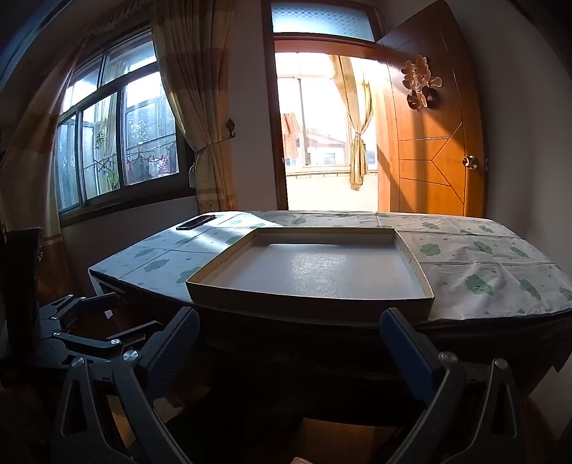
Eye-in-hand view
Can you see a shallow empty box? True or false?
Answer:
True.
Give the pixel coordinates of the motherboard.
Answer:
Not in view.
